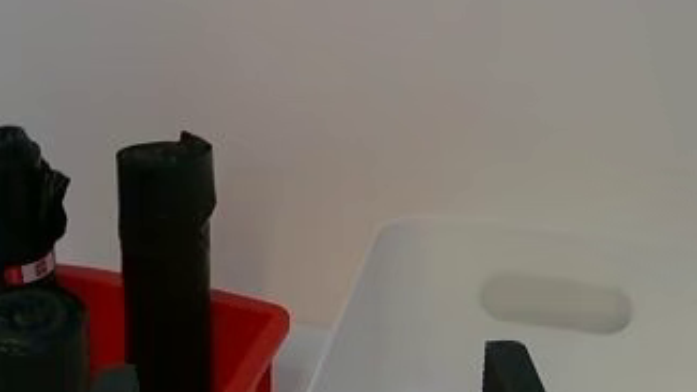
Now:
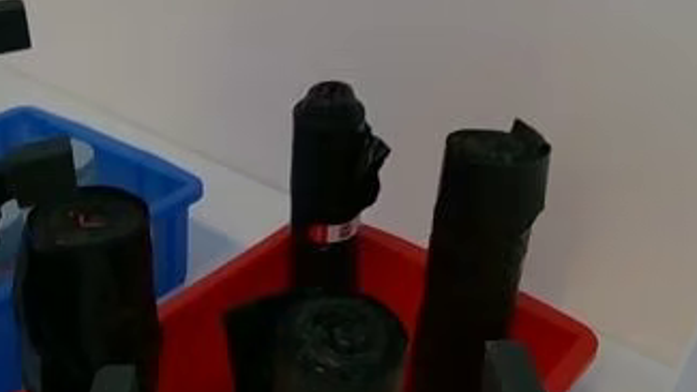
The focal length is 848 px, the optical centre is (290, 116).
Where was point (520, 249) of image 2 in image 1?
[202, 243]
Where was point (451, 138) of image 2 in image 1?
[120, 154]
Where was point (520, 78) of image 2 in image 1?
[186, 103]
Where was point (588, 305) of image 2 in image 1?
[286, 300]
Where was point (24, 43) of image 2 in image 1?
out of view
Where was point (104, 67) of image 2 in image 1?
out of view
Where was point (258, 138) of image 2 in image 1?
out of view
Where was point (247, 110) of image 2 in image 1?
out of view
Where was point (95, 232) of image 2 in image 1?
out of view
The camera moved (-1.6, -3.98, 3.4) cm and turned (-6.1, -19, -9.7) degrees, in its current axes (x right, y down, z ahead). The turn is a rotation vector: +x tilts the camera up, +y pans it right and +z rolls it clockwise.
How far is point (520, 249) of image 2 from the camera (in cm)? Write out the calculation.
Match in image 1: (202, 243)
Lens distortion: small
Corrected for the turn = (202, 243) rotated by (6.1, 19, 9.7) degrees = (472, 160)
Disparity in y = 160 - 249 = -89 px
Pixels from centre = 160 - 116 = 44 px
Depth = (focal length * move down - pixels from centre * move ahead) / disparity = (848 * (-3.98) - 44 * 3.4) / (-89) = (-3375.04 - 149.6) / (-89) = -3524.64 / (-89) = 39.6 cm
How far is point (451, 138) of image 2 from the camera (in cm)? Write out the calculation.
Match in image 1: (120, 154)
Lens distortion: small
Corrected for the turn = (120, 154) rotated by (6.1, 19, 9.7) degrees = (407, 58)
Disparity in y = 58 - 138 = -80 px
Pixels from centre = 58 - 116 = -58 px
Depth = (focal length * move down - pixels from centre * move ahead) / disparity = (848 * (-3.98) - (-58) * 3.4) / (-80) = (-3375.04 - (-197.2)) / (-80) = -3177.84 / (-80) = 39.7 cm
